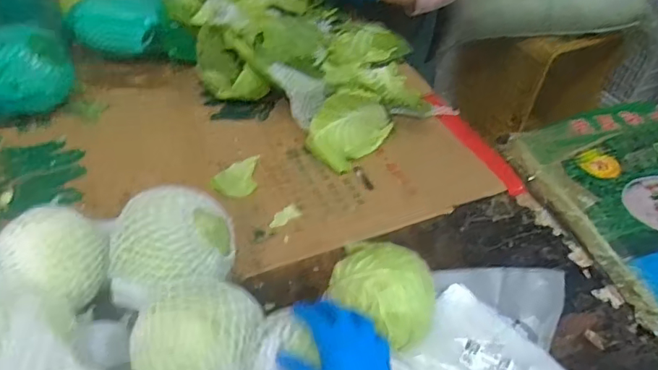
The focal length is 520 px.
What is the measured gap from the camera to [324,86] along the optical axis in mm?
985

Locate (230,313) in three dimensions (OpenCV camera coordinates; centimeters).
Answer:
(-10.6, 13.7, 56.0)

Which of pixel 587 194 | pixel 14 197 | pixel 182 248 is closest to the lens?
pixel 182 248

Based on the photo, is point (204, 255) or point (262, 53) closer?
point (204, 255)

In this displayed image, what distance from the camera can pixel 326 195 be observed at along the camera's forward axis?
862 mm

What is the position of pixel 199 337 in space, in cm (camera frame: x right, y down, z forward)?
(-13.3, 15.6, 53.8)

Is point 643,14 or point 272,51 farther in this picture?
point 643,14

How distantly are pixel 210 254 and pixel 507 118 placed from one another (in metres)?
1.569

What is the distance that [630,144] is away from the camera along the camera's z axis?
0.999m

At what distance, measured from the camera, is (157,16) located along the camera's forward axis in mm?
1019

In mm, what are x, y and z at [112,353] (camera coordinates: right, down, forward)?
(-271, 211, 656)

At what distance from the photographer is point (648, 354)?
69.0cm

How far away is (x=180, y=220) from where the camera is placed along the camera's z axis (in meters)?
0.612

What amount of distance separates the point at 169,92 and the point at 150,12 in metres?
0.158

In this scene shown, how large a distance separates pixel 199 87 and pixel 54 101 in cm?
25.8

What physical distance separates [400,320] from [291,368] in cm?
15.6

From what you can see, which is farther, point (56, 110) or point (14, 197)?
point (56, 110)

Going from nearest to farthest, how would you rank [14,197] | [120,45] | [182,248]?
[182,248] → [14,197] → [120,45]

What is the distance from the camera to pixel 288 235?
30.99 inches

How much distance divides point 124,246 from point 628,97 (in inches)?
75.63

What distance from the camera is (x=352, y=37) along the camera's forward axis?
43.73 inches

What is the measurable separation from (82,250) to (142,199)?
93mm

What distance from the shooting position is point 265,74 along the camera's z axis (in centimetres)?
90.2
